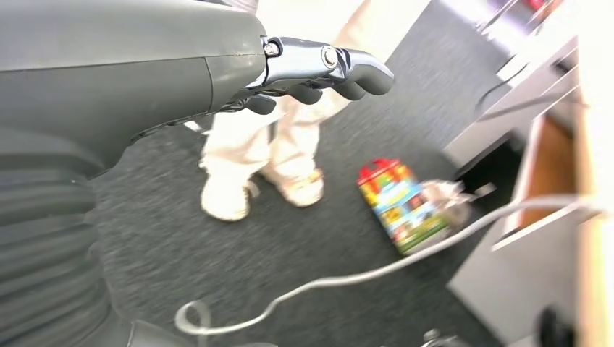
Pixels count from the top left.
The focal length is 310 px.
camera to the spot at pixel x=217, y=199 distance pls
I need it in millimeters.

966 millimeters.

